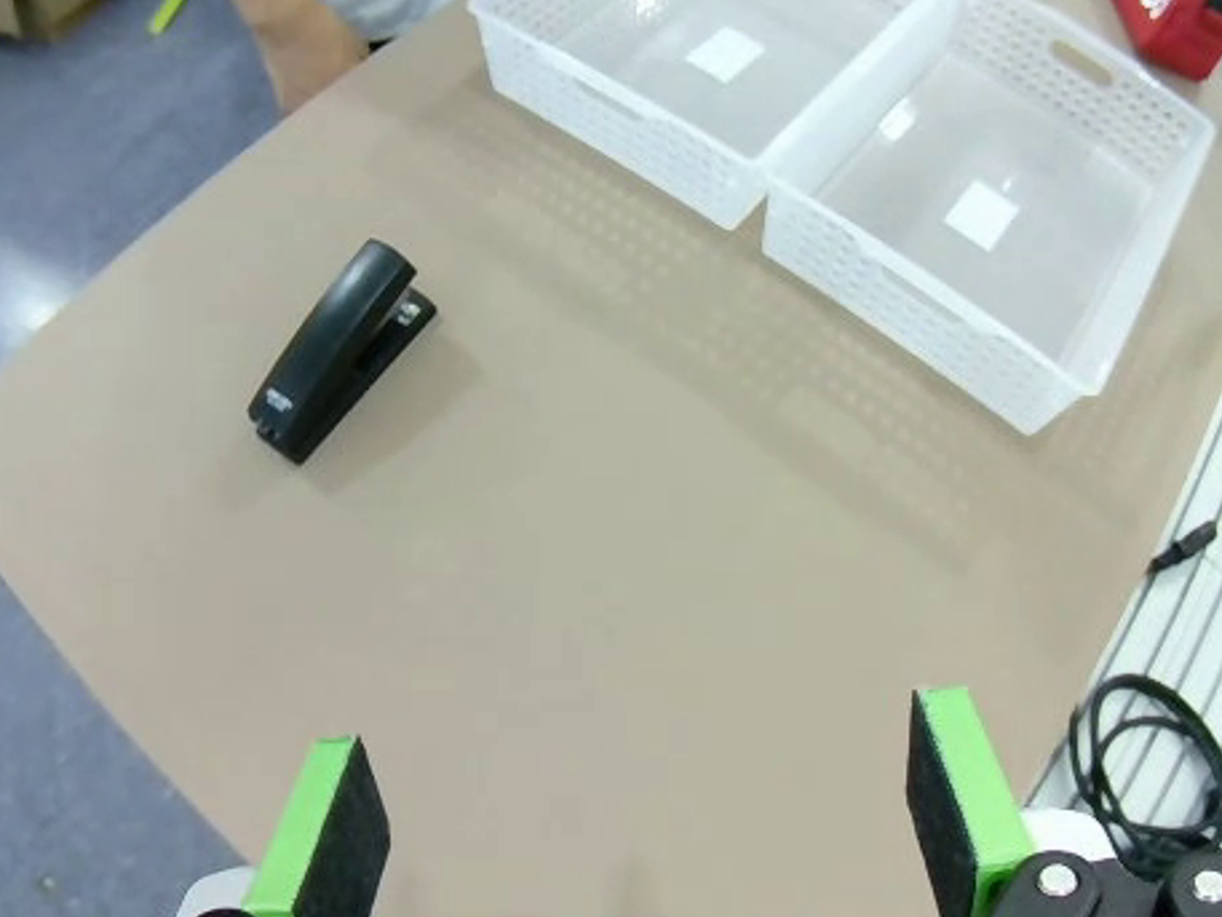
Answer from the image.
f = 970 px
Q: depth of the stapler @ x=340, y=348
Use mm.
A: 483 millimetres
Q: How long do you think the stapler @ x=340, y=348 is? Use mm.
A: 118 millimetres
